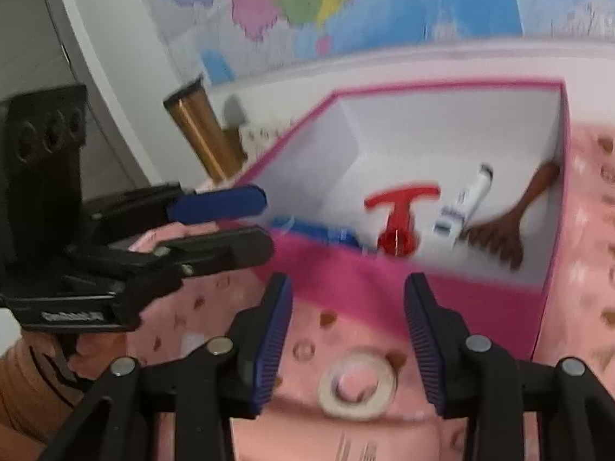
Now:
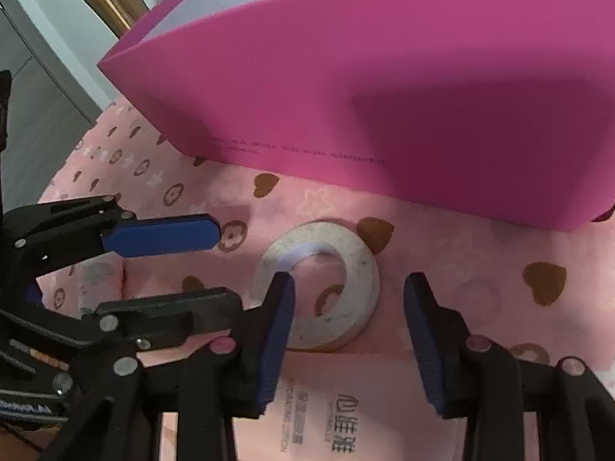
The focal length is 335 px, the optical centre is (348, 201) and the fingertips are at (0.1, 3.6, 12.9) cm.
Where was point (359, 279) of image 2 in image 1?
[385, 385]
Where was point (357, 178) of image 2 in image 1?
[388, 325]
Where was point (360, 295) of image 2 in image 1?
[385, 393]
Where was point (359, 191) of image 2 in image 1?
[389, 331]
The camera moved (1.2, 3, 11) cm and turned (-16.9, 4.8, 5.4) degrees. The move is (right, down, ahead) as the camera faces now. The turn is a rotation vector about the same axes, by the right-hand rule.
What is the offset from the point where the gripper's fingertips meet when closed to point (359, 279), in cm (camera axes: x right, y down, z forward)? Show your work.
In image 1: (385, 385)
Lens distortion: too large to triangulate
Estimated depth ≈ 13.2 cm
Right of the camera = (x − centre x) × depth / focal length = (359 − 348) × 13.2 / 335 = 0.4 cm
Down from the camera = (y − centre y) × depth / focal length = (279 − 201) × 13.2 / 335 = 3.1 cm
Offset = (right, down, depth) − fingertips = (0.4, 3.1, 13.2) − (0.1, 3.6, 12.9) = (0.3, -0.5, 0.3) cm
Would closing now pinch that exact spot? yes
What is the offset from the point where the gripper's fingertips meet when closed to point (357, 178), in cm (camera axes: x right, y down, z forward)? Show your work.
In image 1: (388, 325)
Lens distortion: too large to triangulate
Estimated depth ≈ 15.8 cm
Right of the camera = (x − centre x) × depth / focal length = (357 − 348) × 15.8 / 335 = 0.4 cm
Down from the camera = (y − centre y) × depth / focal length = (178 − 201) × 15.8 / 335 = -1.1 cm
Offset = (right, down, depth) − fingertips = (0.4, -1.1, 15.8) − (0.1, 3.6, 12.9) = (0.3, -4.7, 2.9) cm
Would closing now pinch that exact spot? no
